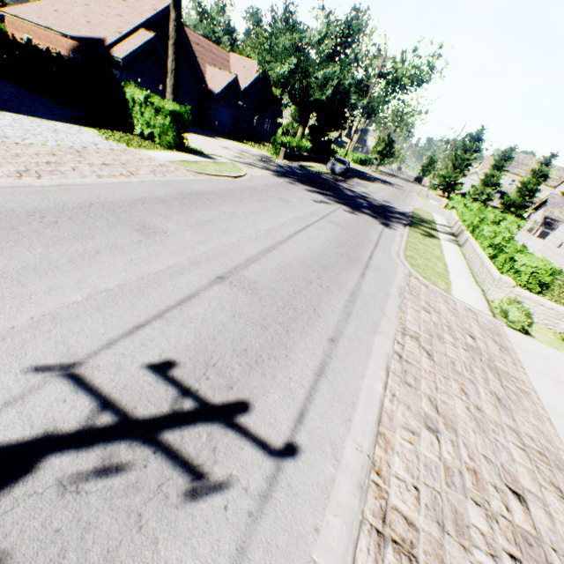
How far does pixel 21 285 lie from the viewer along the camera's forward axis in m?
4.23

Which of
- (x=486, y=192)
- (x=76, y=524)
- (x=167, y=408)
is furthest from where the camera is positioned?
(x=486, y=192)

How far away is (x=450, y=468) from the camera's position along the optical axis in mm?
3805

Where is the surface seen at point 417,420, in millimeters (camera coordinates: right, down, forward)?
(2087, 2142, 4352)

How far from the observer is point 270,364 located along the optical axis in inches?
174

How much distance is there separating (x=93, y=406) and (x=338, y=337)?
4059mm

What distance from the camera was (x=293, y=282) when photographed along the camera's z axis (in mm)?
6941

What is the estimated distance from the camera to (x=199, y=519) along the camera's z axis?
257 cm

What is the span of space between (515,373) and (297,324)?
5408 millimetres

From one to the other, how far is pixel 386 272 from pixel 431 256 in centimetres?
481

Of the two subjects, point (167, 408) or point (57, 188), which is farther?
point (57, 188)

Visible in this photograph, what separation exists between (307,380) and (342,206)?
14.2 meters

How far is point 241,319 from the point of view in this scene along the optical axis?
16.9 ft

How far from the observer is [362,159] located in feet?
189

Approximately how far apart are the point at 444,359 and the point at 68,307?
6.99m

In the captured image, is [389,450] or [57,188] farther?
[57,188]

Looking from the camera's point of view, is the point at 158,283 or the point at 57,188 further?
the point at 57,188

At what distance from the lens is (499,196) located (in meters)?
62.2

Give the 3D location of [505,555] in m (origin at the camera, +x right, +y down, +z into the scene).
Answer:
(2.44, 2.99, 3.08)

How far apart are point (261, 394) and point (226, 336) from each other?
118 centimetres

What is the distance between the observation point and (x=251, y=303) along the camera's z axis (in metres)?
5.66

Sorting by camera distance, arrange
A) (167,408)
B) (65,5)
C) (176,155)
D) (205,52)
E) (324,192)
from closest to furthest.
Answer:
(167,408) < (176,155) < (324,192) < (65,5) < (205,52)

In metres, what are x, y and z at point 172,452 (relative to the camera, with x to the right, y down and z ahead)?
(-1.15, 1.79, 2.96)
